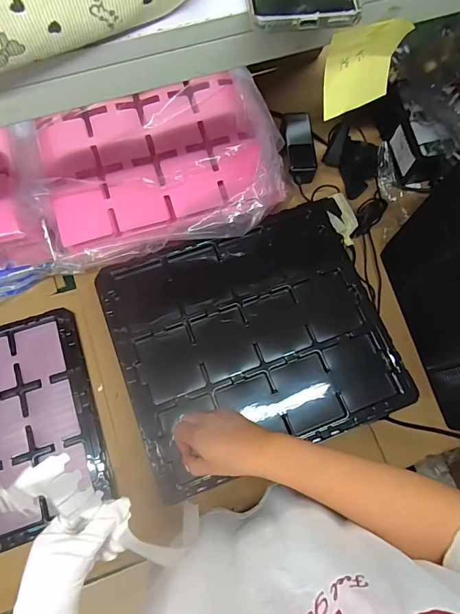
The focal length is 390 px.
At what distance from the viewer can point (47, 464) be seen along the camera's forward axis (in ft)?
1.08

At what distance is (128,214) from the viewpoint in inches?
22.31

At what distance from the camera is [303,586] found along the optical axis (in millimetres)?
304

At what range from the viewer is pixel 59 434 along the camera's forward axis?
62.3cm

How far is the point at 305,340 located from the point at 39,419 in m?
0.44

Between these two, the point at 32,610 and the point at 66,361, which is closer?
the point at 32,610

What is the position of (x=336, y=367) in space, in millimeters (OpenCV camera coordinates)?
(151, 85, 553)

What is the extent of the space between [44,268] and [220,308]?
305 millimetres

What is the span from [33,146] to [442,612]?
2.109 feet

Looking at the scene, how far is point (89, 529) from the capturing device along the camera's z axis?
40.3 cm

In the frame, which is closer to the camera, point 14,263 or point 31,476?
point 31,476

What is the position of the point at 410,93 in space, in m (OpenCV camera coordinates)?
(0.315, -0.371, 0.681)

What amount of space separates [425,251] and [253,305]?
27.3 centimetres

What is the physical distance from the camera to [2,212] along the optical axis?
1.678 feet

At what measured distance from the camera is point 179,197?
56.2cm

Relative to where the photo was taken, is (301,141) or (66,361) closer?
(66,361)

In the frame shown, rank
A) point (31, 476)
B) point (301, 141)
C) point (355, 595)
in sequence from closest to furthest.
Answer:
point (355, 595) < point (31, 476) < point (301, 141)

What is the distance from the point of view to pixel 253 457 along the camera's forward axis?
453 millimetres

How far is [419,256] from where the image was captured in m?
0.60

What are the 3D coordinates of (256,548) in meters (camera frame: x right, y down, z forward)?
(0.026, 0.239, 0.387)

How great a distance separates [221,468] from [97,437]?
0.862ft

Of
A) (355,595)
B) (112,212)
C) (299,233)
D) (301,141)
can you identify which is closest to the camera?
(355,595)

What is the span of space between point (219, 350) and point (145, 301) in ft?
0.43
